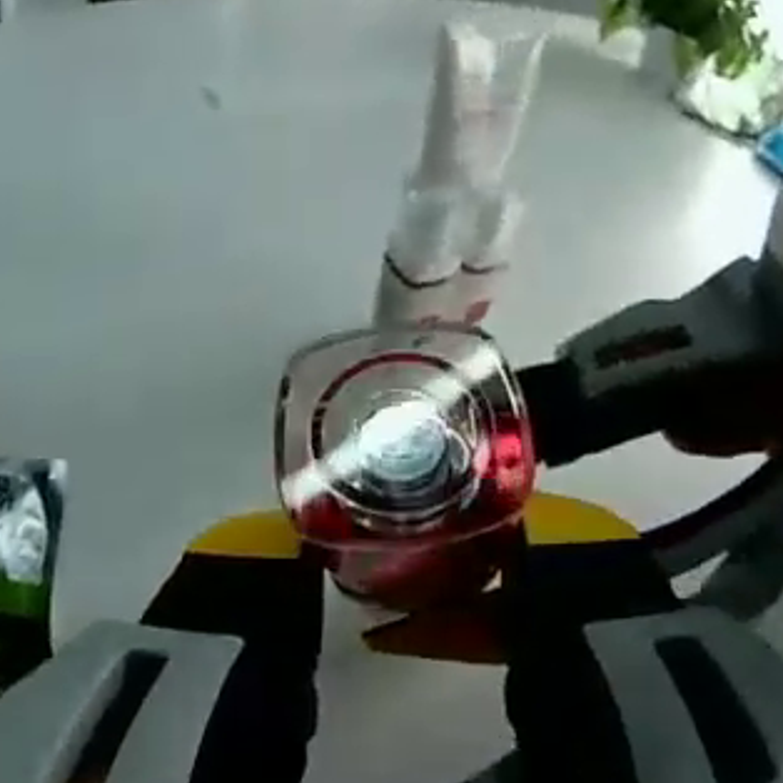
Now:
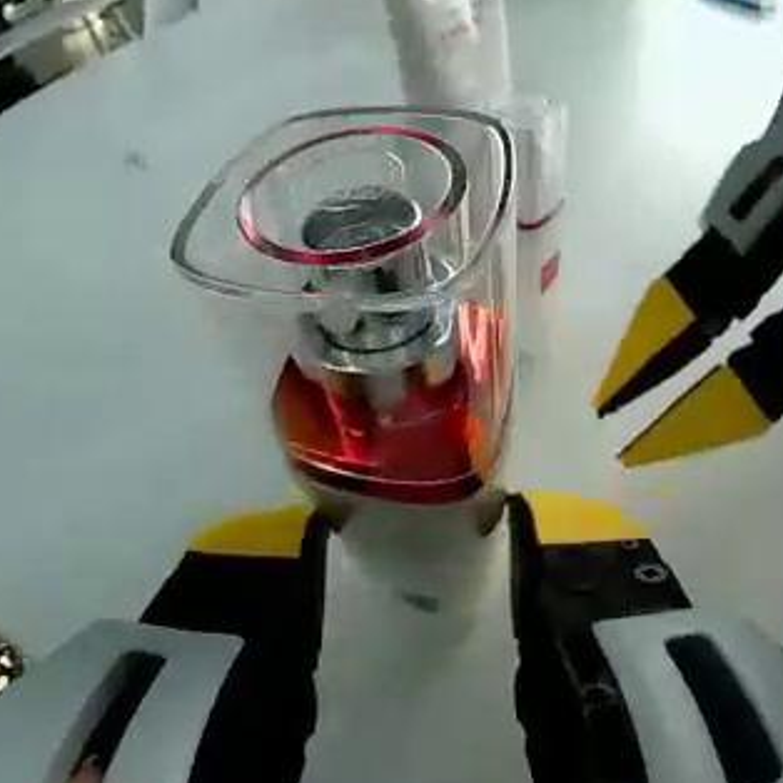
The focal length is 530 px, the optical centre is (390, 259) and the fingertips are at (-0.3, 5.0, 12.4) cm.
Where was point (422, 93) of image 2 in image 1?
[434, 149]
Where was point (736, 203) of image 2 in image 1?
[605, 348]
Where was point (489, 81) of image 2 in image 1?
[490, 157]
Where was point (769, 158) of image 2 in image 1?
[668, 323]
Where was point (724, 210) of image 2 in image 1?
[590, 348]
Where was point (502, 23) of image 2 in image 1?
[517, 124]
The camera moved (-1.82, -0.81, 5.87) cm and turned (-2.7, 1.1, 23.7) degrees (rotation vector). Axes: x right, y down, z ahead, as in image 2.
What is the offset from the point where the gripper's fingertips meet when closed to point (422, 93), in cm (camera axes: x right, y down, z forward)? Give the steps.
Same point in image 1: (434, 149)
Lens distortion: small
With the camera's turn undone = (434, 149) rotated by (2.7, -1.1, -23.7) degrees = (371, 117)
Shift in x = 371 - 422 = -51 px
Pixels from centre = 371 - 390 = -19 px
Depth = (focal length * move right - pixels from centre * move ahead) / shift = (530 * (-1.82) - (-19) * 5.87) / (-51) = (-964.6 - (-111.53)) / (-51) = -853.07 / (-51) = 16.7 cm
Right of the camera ≈ 1.0 cm
Down from the camera ≈ -5.4 cm
Offset = (right, down, depth) - fingertips = (1.0, -5.4, 16.7) - (-0.3, 5.0, 12.4) = (1.3, -10.4, 4.3) cm
Between the fingers? no
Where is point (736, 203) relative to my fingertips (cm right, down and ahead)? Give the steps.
Same point in image 1: (605, 348)
Lens distortion: too large to triangulate
Estimated depth ≈ 13.6 cm
Right of the camera ≈ 10.5 cm
Down from the camera ≈ -1.7 cm
Offset = (right, down, depth) - fingertips = (10.5, -1.7, 13.6) - (-0.3, 5.0, 12.4) = (10.8, -6.7, 1.2) cm
Between the fingers? no
